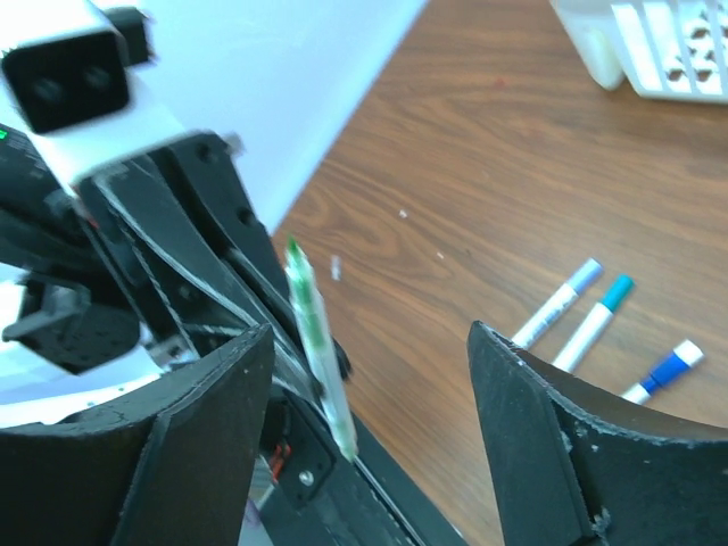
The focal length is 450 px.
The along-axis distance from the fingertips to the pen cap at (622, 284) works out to 144 millimetres.
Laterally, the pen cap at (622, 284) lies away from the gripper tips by 202 millimetres to the right.
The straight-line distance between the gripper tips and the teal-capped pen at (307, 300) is 24 millimetres.
